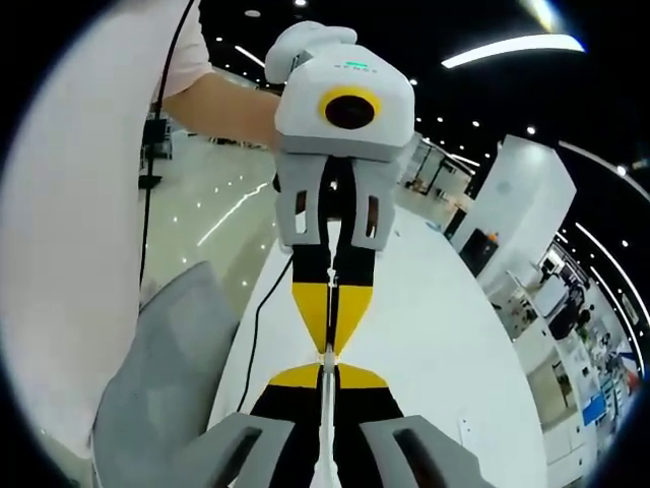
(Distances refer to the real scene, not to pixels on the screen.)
distance from the spot at pixel (261, 173) to the spot at pixel (494, 193) is roughly 4.22 metres
The estimated depth of the spot at pixel (192, 163) from the camera is 3.41 metres.
From where the picture was taken, the spot at pixel (261, 173) is about 4.04 metres away.
The direct distance between the spot at pixel (370, 309) and the spot at pixel (393, 258) works out to 0.38 metres.
